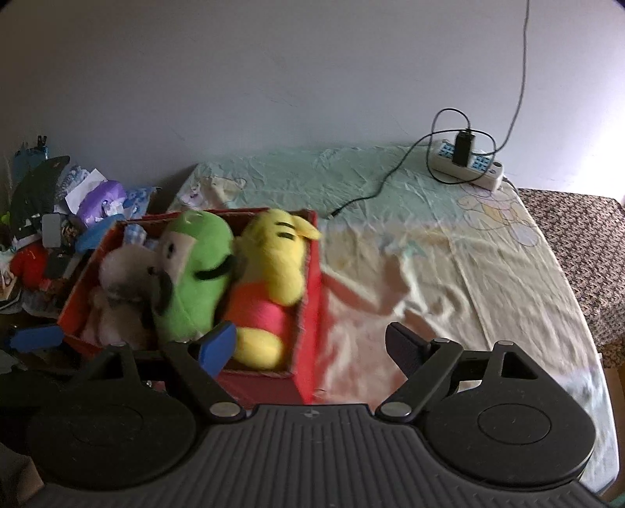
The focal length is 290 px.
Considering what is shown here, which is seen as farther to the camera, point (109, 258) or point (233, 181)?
point (233, 181)

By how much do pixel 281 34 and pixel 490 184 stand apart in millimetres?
534

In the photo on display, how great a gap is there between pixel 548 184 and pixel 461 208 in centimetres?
54.1

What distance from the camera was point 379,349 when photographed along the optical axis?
13.09 inches

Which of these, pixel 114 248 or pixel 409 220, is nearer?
pixel 114 248

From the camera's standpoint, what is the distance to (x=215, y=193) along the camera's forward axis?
58.4cm

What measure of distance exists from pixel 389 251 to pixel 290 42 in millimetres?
472

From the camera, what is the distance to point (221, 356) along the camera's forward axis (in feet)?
0.36

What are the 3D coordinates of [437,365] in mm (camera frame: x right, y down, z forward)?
(36, 32, 75)

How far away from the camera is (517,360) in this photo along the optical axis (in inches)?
2.81

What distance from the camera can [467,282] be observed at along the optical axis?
1.254 feet

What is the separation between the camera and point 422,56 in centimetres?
49.8

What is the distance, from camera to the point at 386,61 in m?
0.52

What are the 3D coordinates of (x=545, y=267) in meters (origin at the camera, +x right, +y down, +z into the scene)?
(0.390, 0.021, 0.379)

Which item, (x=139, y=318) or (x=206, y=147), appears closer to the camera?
(x=139, y=318)

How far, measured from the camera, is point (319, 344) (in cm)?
34.0

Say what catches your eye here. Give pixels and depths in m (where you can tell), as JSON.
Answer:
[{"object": "bed sheet", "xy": [449, 281], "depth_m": 0.387}, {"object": "white power strip", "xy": [468, 170], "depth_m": 0.527}, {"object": "black cable", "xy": [367, 197]}]

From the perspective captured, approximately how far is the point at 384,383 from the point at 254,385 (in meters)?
0.16
